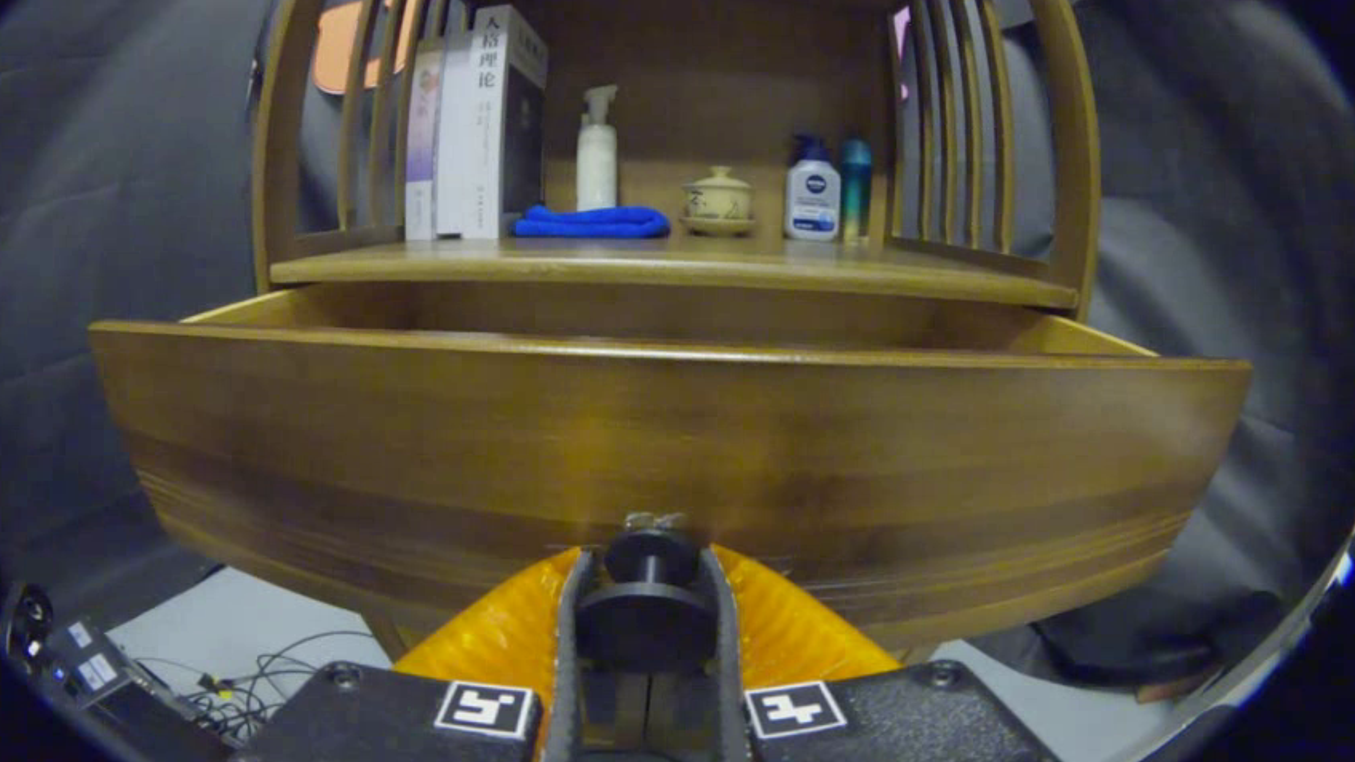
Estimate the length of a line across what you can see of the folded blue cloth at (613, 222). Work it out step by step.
Actual span ~ 14.7 cm
Edges: (515, 221), (670, 224)
Span in the image = sqrt((670 - 515)**2 + (224 - 221)**2) = 155 px
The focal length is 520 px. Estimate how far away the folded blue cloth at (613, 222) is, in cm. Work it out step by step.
Depth = focal length * actual span / span in the image = 520 * 14.7 / 155 = 49.3 cm
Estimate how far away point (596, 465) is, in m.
0.147
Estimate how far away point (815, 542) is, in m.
0.152
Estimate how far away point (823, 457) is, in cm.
14.4
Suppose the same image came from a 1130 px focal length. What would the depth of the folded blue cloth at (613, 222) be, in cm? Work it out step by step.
Depth = focal length * actual span / span in the image = 1130 * 14.7 / 155 = 107.2 cm
